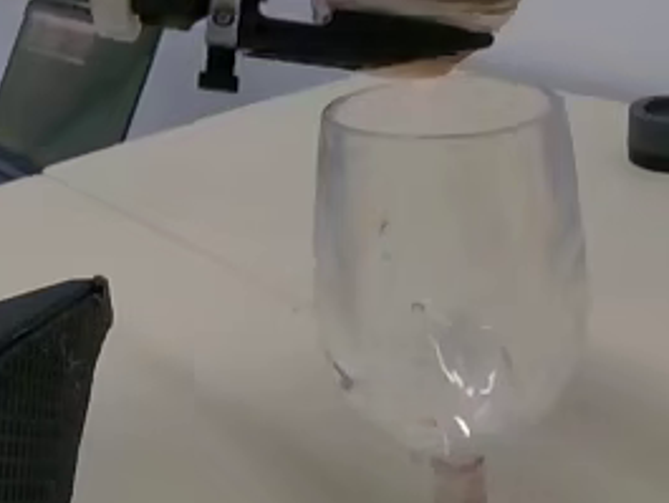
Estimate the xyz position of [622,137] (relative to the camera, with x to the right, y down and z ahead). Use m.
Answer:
(0.202, -0.079, 0.697)

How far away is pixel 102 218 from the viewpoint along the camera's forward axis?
673mm

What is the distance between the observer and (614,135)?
0.703m

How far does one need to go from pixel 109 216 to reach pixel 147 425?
277 mm

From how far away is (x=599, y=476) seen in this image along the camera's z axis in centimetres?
36.6

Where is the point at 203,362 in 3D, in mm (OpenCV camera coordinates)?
(-62, 53, 472)

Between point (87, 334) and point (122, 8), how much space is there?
18.6cm

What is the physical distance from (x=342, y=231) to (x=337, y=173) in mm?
14

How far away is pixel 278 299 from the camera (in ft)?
1.724

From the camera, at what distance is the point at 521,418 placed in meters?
0.234

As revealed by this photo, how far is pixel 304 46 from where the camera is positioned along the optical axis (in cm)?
26.2

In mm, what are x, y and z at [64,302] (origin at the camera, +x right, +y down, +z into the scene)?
(-25, 5, 93)

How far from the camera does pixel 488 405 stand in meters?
0.227

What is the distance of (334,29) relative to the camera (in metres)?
0.256

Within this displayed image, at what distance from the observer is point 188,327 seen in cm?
50.8
